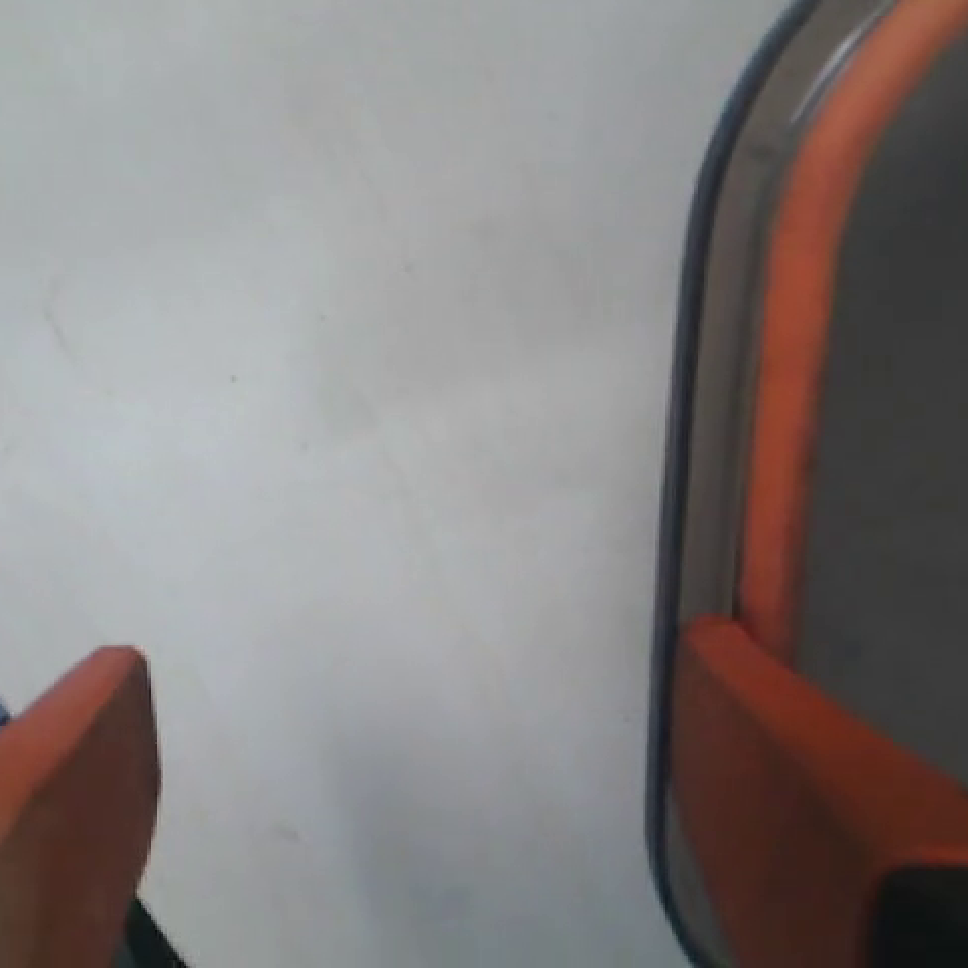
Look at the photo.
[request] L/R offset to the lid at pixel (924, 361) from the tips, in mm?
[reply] 69 mm right.
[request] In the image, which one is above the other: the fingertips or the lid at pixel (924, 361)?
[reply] The lid at pixel (924, 361).
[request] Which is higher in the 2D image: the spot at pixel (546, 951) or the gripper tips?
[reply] The gripper tips.
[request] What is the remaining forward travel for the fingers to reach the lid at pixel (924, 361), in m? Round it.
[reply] 0.03 m.
